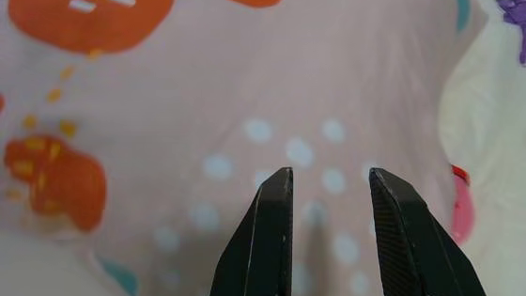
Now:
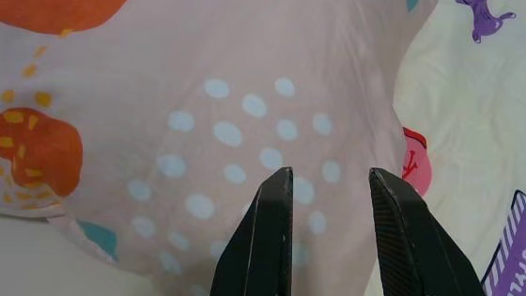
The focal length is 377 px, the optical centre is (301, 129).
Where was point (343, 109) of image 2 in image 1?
[394, 156]
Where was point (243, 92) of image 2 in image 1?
[288, 136]
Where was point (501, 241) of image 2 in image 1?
out of view
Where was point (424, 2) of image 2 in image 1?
[473, 24]
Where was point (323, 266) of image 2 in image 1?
out of view
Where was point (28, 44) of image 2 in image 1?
[54, 65]
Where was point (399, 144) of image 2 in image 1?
[446, 188]
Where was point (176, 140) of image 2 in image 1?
[210, 186]
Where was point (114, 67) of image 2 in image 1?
[145, 97]
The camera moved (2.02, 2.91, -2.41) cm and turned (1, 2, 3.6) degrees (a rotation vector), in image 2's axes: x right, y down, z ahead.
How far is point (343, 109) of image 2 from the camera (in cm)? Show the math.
In image 1: (394, 156)
Lens distortion: small
With the camera's turn undone = (394, 156) rotated by (-1, -2, -3.6) degrees = (382, 157)
Parallax in y = 157 − 109 = 48 px
Pixels from centre = 157 − 129 = 28 px
Depth = (focal length × move down − pixels from centre × move ahead) ÷ parallax = (377 × 2.91 − 28 × (-2.41)) ÷ 48 = (1097.07 − (-67.48)) ÷ 48 = 1164.55 ÷ 48 = 24.3 cm
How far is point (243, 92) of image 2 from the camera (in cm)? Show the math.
In image 1: (288, 136)
Lens distortion: small
With the camera's turn undone = (288, 136) rotated by (-1, -2, -3.6) degrees = (275, 144)
Parallax in y = 144 − 92 = 52 px
Pixels from centre = 144 − 129 = 15 px
Depth = (focal length × move down − pixels from centre × move ahead) ÷ parallax = (377 × 2.91 − 15 × (-2.41)) ÷ 52 = (1097.07 − (-36.15)) ÷ 52 = 1133.22 ÷ 52 = 21.8 cm
